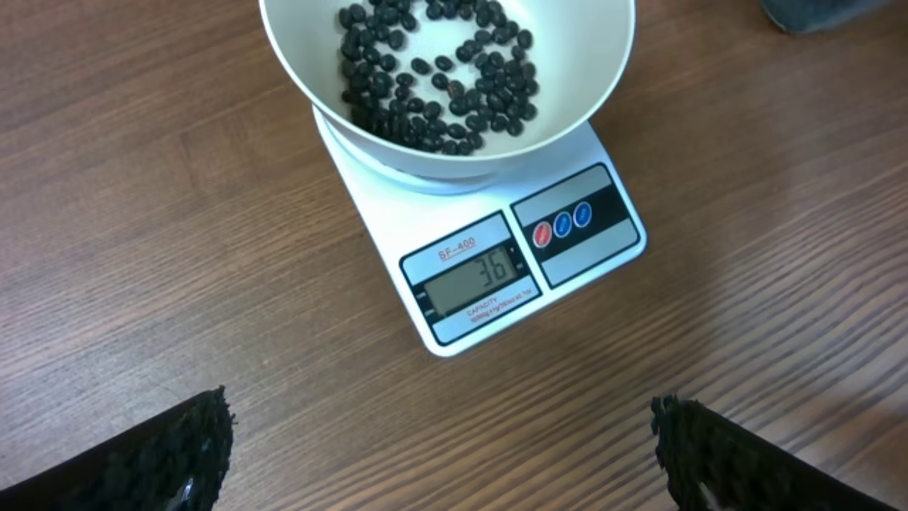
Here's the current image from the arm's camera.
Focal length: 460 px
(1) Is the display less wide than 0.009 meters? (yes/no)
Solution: No.
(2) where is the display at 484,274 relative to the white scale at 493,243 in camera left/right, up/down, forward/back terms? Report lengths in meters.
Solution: Left 0.005 meters, then down 0.018 meters, then back 0.002 meters.
